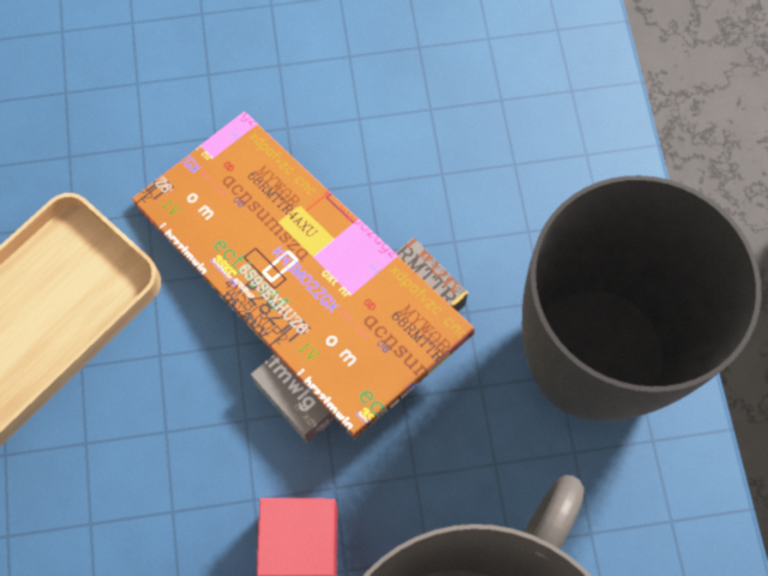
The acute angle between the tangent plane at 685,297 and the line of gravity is 8°.
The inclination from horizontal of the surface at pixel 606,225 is 85°.
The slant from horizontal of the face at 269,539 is 0°.
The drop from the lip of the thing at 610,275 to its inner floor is 9.1 cm.
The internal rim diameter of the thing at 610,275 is 7.6 cm.
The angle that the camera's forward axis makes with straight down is 19°.
